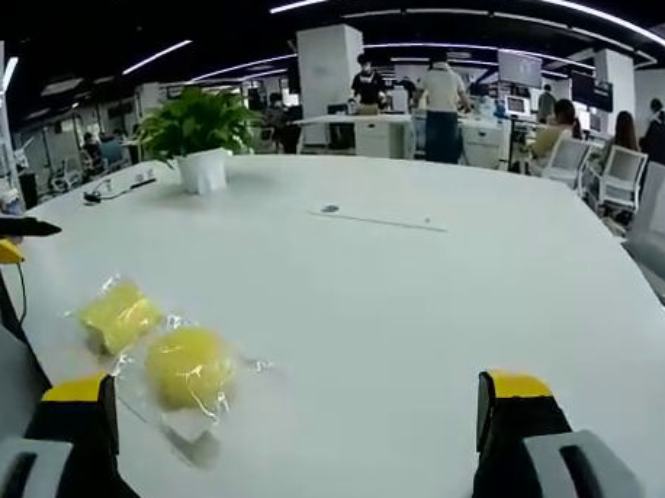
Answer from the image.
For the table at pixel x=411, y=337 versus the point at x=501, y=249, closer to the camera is the table at pixel x=411, y=337.
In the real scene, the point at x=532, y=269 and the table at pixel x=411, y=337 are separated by 0.261m, point to point.
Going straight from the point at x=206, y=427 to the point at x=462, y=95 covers 2.955m.
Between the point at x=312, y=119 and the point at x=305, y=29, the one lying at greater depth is the point at x=305, y=29.
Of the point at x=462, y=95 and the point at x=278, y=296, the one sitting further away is the point at x=462, y=95.
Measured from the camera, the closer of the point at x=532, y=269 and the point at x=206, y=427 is the point at x=206, y=427.
